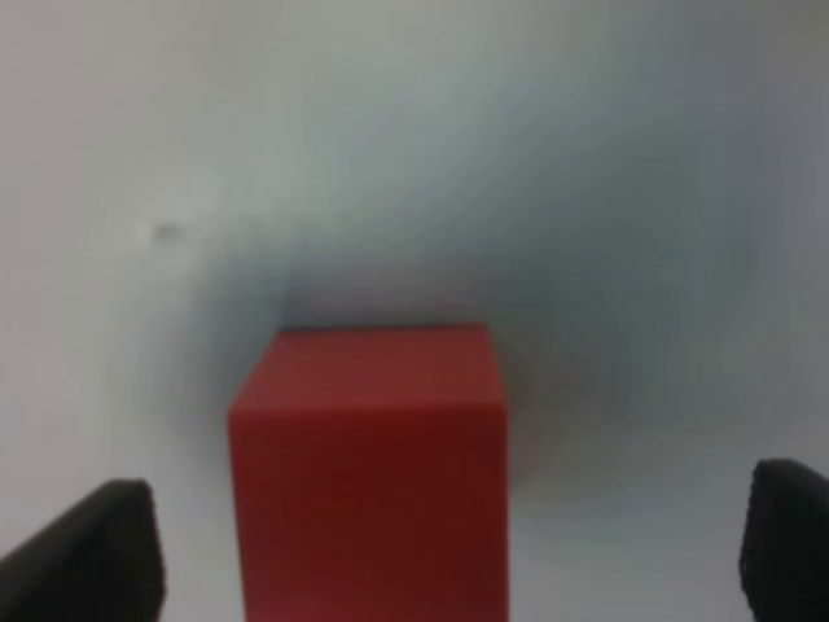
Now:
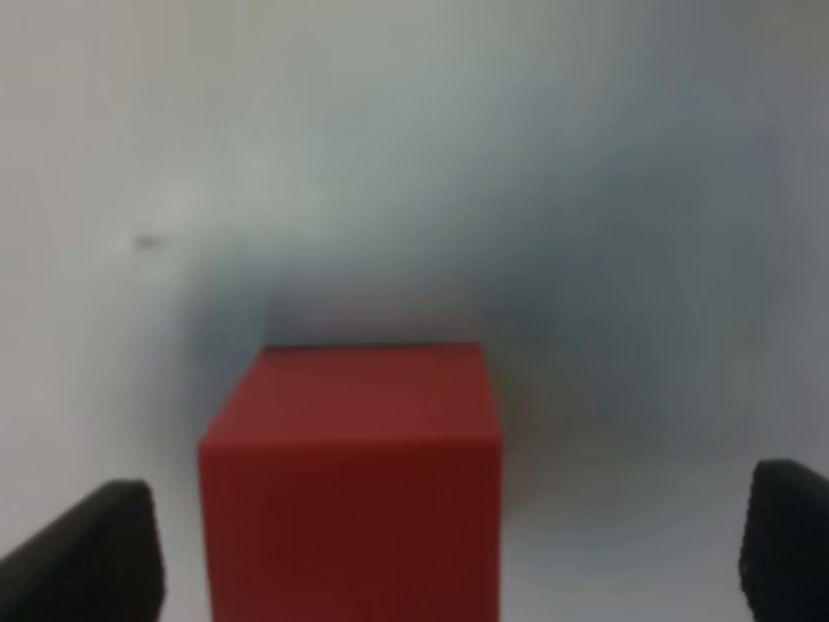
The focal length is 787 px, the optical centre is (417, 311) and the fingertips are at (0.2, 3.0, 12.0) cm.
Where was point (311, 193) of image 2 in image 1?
[321, 184]
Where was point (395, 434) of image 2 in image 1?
[408, 401]
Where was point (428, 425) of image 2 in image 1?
[437, 393]
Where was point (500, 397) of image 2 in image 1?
[503, 376]
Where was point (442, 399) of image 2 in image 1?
[449, 372]
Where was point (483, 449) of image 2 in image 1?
[489, 416]
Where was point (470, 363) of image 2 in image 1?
[476, 340]
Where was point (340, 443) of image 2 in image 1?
[357, 409]
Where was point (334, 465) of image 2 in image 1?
[353, 429]
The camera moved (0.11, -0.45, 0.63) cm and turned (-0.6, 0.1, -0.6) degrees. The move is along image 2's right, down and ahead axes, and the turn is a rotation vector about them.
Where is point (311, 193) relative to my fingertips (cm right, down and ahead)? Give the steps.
In image 1: (321, 184)
Lens distortion: small, but the point shifts too little to triangulate reliably
Depth ≈ 13.4 cm
Right of the camera = (x - centre x) · depth / focal length = (311 - 417) · 13.4 / 787 = -1.8 cm
Down from the camera = (y - centre y) · depth / focal length = (193 - 311) · 13.4 / 787 = -2.0 cm
Offset = (right, down, depth) - fingertips = (-1.8, -2.0, 13.4) - (0.2, 3.0, 12.0) = (-2.0, -5.0, 1.4) cm
Between the fingers? no
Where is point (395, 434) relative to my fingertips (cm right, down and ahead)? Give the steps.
In image 1: (408, 401)
Lens distortion: small
Without the rotation = (408, 401) rotated by (0.6, -0.1, 0.6) degrees = (406, 393)
Disparity in y = 393 - 434 = -41 px
Pixels from centre = 393 - 311 = 82 px
Depth = (focal length · move down - pixels from centre · move ahead) / disparity = (787 · (-0.45) - 82 · 0.63) / (-41) = (-354.15 - 51.66) / (-41) = -405.81 / (-41) = 9.9 cm
Right of the camera = (x - centre x) · depth / focal length = (395 - 417) · 9.9 / 787 = -0.3 cm
Down from the camera = (y - centre y) · depth / focal length = (434 - 311) · 9.9 / 787 = 1.5 cm
Offset = (right, down, depth) - fingertips = (-0.3, 1.5, 9.9) - (0.2, 3.0, 12.0) = (-0.5, -1.5, -2.1) cm
Between the fingers? no
